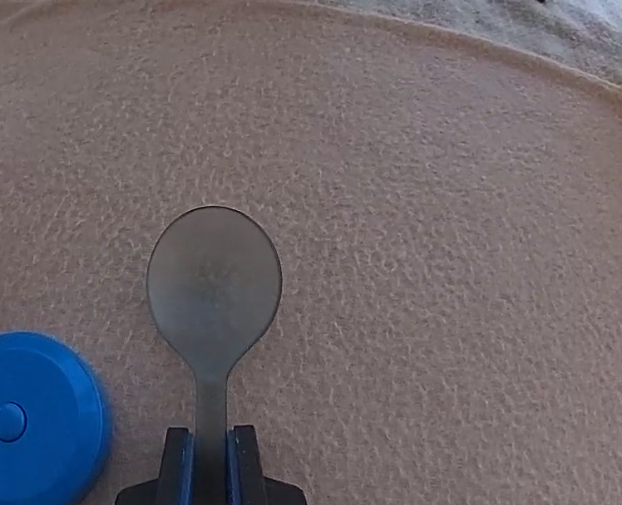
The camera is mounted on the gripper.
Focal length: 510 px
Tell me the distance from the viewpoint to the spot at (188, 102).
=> 17cm
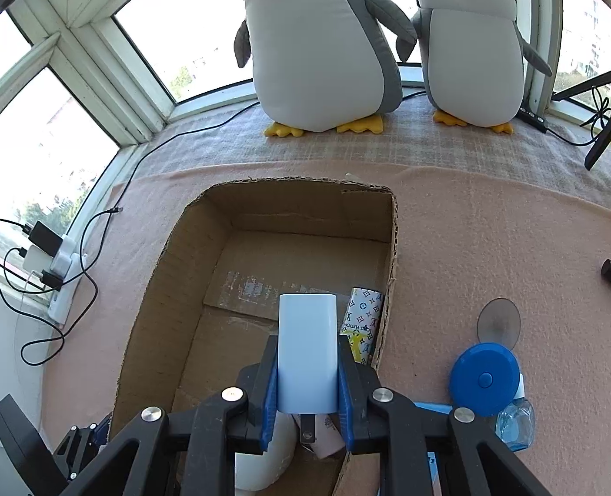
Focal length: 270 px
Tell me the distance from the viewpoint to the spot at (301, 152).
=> 30cm
